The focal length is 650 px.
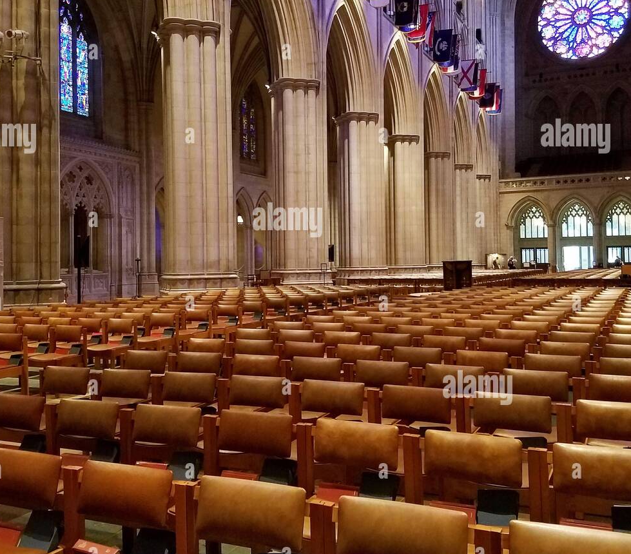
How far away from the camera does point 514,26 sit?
46420mm

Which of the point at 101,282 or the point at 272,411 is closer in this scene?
the point at 272,411

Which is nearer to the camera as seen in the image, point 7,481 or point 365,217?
point 7,481

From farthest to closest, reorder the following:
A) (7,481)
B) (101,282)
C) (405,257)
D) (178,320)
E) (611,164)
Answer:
(611,164), (405,257), (101,282), (178,320), (7,481)

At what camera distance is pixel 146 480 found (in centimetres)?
275

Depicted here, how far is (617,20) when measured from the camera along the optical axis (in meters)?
43.7

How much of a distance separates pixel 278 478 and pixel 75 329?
16.0 ft

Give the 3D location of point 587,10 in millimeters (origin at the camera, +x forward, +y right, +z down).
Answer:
(44279, 18432, -18075)

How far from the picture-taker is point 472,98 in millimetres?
37717

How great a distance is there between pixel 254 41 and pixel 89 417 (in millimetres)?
30115

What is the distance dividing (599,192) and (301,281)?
2893cm

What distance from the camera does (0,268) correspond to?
10.8 meters

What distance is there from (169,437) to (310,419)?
1102mm

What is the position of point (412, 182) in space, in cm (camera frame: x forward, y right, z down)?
(3108, 459, -450)

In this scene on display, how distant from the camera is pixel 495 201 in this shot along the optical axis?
45372 mm

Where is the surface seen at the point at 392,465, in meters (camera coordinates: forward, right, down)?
(3.37, 0.39, 0.96)

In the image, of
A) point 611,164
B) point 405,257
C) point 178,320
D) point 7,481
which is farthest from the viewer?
point 611,164

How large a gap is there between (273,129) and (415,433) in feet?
62.8

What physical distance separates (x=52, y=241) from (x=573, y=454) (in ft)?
36.2

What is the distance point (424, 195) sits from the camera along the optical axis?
3485 cm

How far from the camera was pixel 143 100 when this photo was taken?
27.7m

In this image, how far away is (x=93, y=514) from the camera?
9.27 feet
